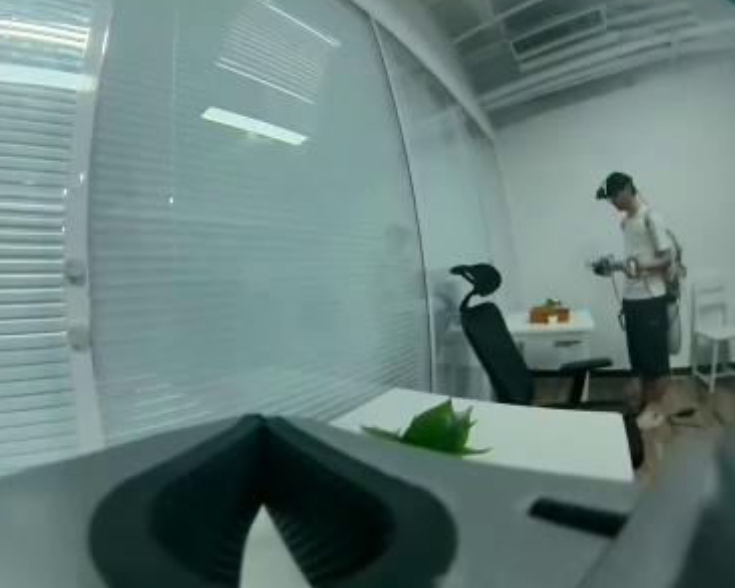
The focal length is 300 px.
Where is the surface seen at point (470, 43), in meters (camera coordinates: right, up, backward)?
(1.174, 2.359, -2.489)

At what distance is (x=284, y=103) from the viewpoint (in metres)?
0.648

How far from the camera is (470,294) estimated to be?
1340 millimetres

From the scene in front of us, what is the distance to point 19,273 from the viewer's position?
0.226 m

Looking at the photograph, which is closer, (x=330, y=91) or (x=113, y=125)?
(x=113, y=125)

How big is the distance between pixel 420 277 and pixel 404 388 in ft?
1.290

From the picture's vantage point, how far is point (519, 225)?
2.927 metres

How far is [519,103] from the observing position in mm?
2873

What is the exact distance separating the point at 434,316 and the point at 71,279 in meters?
1.145

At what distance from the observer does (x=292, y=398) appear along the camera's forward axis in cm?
63.1

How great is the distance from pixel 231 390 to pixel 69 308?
318 millimetres

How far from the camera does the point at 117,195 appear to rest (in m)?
0.343

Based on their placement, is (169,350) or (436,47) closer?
(169,350)

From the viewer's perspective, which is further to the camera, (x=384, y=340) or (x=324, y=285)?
(x=384, y=340)

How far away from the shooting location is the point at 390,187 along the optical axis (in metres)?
1.021

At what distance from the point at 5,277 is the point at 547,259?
3427mm

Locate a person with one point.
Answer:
(643, 296)

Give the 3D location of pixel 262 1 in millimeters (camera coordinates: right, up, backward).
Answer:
(-234, 837, -602)
